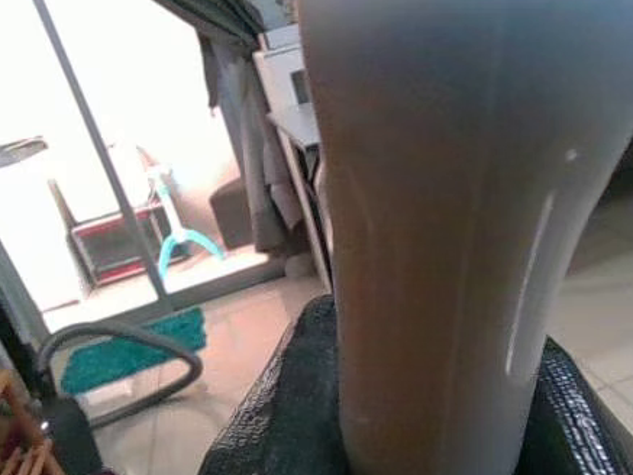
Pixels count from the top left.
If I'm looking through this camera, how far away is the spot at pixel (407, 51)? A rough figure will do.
Looks like 5 centimetres.
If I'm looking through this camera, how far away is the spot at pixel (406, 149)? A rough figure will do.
Looks like 5 centimetres.
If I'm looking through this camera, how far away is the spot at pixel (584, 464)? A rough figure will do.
Looks like 6 centimetres.
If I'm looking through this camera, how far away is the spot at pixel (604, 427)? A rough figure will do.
Looks like 6 centimetres.
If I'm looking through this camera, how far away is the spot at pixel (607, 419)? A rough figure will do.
Looks like 6 centimetres.
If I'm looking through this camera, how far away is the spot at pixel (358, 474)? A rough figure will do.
Looks like 6 centimetres.
